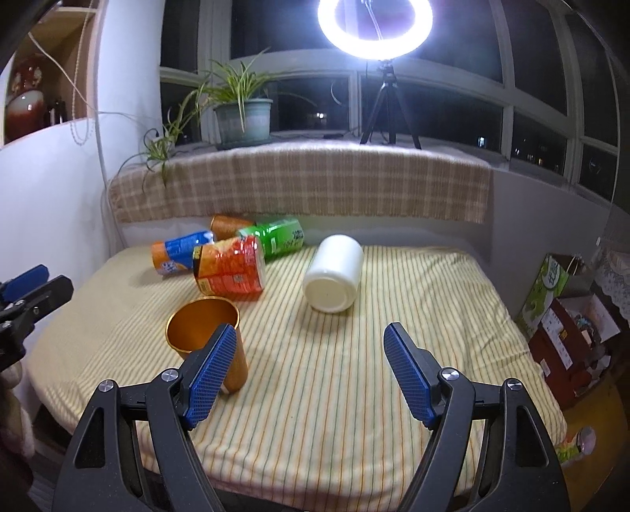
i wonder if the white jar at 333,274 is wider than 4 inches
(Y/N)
N
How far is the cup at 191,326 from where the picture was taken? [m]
0.215 metres
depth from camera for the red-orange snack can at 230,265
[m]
0.309 metres
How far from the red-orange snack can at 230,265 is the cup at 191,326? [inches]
4.4 inches
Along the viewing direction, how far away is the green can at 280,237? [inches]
16.6 inches
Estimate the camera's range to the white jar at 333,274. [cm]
28.4 centimetres
